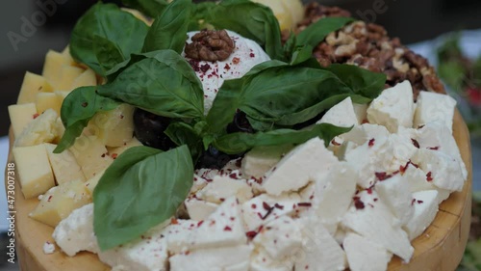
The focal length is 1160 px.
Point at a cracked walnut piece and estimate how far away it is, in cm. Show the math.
Position in the image: (210, 45)
Endpoints: (184, 50), (234, 42)
Apparent span = √((234 - 184)² + (50 - 42)²) = 51 px
Actual span ≈ 3.0 cm
Depth = focal length · actual span / apparent span = 1160 · 3.0 / 51 = 68.2 cm
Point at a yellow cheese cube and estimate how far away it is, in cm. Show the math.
Position in the image: (61, 203)
Endpoints: (35, 219), (84, 188)
Apparent span = √((84 - 35)² + (219 - 188)²) = 58 px
Actual span ≈ 3.3 cm
Depth = focal length · actual span / apparent span = 1160 · 3.3 / 58 = 66.0 cm
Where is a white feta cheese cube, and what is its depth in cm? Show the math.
Position in the image: (299, 167)
Endpoints: (265, 189), (327, 149)
Apparent span = √((327 - 265)² + (189 - 149)²) = 74 px
Actual span ≈ 3.9 cm
Depth = focal length · actual span / apparent span = 1160 · 3.9 / 74 = 61.1 cm
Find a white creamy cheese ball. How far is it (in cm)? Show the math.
Position in the image: (226, 67)
Endpoints: (202, 82), (258, 44)
Apparent span = √((258 - 202)² + (82 - 44)²) = 68 px
Actual span ≈ 4.0 cm
Depth = focal length · actual span / apparent span = 1160 · 4.0 / 68 = 68.2 cm
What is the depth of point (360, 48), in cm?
77.5
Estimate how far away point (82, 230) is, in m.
0.634
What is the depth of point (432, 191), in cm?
65.0
